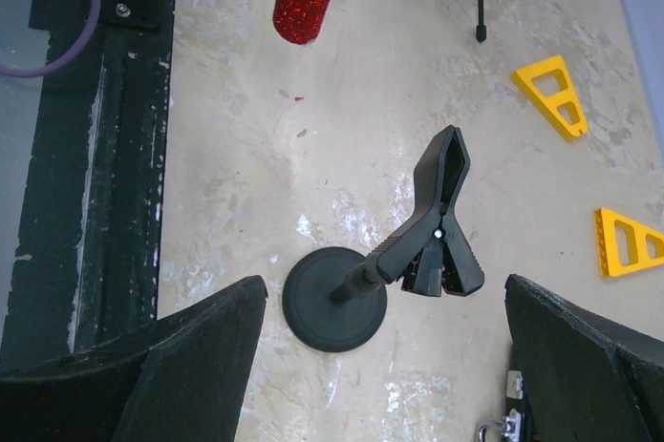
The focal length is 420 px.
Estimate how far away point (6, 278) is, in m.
0.353
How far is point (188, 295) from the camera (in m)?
0.400
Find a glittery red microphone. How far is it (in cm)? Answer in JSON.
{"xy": [303, 24], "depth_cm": 31.7}
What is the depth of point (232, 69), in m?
0.473
